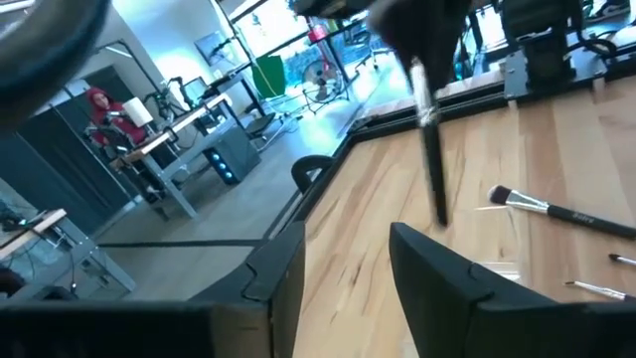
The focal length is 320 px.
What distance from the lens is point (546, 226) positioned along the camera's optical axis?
0.315 m

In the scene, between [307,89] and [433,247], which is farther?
[307,89]

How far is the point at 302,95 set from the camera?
4.416 m

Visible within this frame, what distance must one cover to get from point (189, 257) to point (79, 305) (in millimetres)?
2835

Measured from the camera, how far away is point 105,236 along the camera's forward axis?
14.342 feet

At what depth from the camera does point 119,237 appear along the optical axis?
402.0 cm

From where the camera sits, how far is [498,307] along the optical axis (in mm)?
55

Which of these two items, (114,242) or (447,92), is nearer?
(447,92)

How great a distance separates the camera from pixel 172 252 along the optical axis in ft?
9.364

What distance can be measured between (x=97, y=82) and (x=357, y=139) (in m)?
4.146

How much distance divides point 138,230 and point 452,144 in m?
4.165

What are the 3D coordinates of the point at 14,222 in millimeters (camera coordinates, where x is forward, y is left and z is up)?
(2657, 2545, -330)

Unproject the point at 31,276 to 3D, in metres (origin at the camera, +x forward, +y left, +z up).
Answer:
(2.613, 2.365, -0.773)

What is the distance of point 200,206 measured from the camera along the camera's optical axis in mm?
3505

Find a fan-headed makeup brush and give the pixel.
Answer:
(429, 140)

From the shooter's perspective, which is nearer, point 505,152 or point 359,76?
point 505,152

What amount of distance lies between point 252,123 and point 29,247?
2702 millimetres

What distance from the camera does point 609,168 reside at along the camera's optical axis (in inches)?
13.17

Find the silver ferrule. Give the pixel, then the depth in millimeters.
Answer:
(422, 99), 210 millimeters
